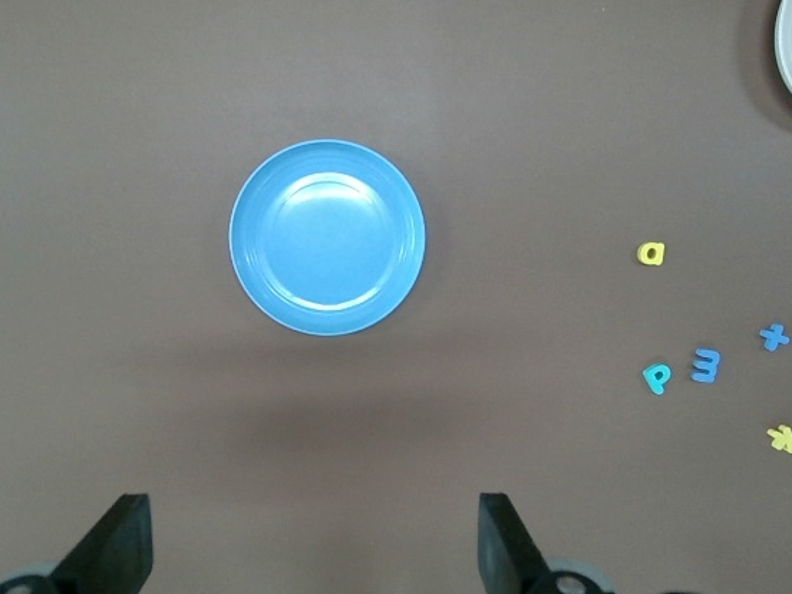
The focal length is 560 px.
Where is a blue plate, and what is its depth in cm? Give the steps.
Pixel: (326, 225)
Edges: (327, 139), (327, 335)
Size in pixels = 335 - 139 = 196 px
Real size ≈ 19.6 cm
Depth = focal length × real size / size in pixels = 560 × 19.6 / 196 = 56.0 cm
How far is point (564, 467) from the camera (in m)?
0.629
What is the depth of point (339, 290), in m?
0.584
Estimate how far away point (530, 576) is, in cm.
11.4
